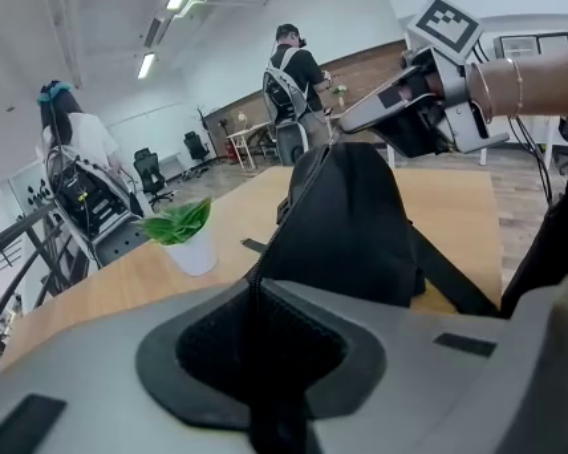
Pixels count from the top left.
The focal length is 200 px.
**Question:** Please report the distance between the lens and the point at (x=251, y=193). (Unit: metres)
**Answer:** 0.694m

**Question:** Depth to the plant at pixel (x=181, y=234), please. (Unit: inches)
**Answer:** 12.1in

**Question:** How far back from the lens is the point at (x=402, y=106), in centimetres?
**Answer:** 16.6cm

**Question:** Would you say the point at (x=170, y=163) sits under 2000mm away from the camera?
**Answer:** nope

